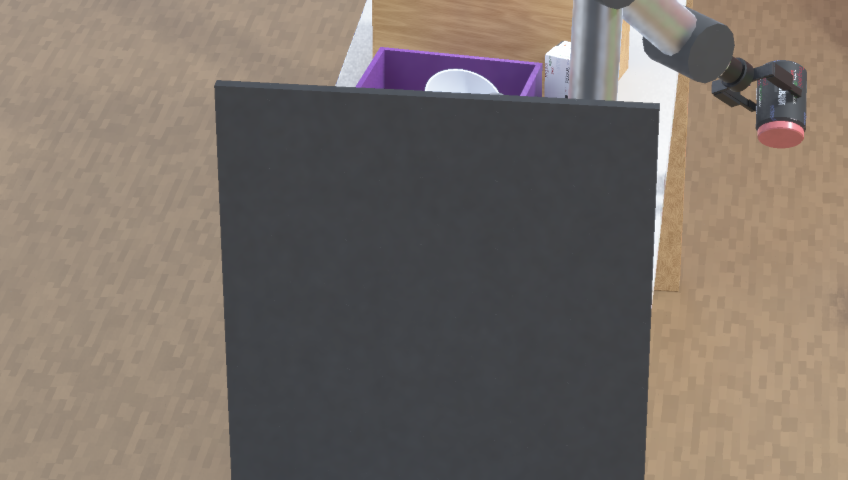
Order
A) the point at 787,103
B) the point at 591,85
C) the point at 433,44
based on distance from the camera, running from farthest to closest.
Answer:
the point at 433,44 > the point at 787,103 > the point at 591,85

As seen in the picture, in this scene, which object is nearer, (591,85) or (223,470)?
(591,85)

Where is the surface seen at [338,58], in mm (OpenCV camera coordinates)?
(-229, -486, 7422)

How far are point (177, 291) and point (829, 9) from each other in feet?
7.59

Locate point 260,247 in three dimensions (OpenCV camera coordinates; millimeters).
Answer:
(-252, 12, 4266)

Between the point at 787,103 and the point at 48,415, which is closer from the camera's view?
the point at 787,103

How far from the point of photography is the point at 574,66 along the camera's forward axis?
4.45 m

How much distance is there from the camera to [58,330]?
615.5 centimetres

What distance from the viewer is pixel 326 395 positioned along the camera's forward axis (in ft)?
14.37

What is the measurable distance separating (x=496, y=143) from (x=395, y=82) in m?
0.94

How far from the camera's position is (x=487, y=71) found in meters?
4.99

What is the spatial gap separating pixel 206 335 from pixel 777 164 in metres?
1.59

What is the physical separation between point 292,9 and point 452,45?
264.5cm

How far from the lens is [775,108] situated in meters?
4.75

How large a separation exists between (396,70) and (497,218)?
89.9 cm

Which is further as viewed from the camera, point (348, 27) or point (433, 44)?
point (348, 27)

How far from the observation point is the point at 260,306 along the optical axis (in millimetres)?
4316

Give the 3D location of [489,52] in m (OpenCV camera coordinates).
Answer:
(0.120, -0.345, 5.092)

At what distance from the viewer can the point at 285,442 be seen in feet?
14.54

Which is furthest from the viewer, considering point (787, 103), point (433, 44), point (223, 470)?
point (223, 470)

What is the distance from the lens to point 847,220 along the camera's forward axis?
6.60 meters

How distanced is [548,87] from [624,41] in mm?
403

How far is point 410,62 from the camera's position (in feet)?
16.45
